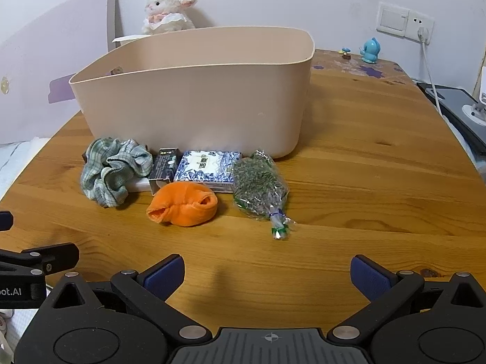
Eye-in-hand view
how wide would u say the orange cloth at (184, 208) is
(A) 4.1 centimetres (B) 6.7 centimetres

A

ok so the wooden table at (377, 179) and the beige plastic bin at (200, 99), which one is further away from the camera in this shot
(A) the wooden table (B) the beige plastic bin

A

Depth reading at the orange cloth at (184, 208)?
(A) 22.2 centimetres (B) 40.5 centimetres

A

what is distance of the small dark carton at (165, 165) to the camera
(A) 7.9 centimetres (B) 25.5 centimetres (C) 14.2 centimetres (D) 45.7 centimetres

B

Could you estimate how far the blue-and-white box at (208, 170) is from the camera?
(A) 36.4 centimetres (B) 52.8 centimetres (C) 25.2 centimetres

C

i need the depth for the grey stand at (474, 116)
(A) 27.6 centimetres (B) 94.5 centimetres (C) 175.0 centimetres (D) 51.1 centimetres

D

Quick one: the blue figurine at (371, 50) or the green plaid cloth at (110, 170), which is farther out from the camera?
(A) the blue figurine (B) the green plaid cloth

A

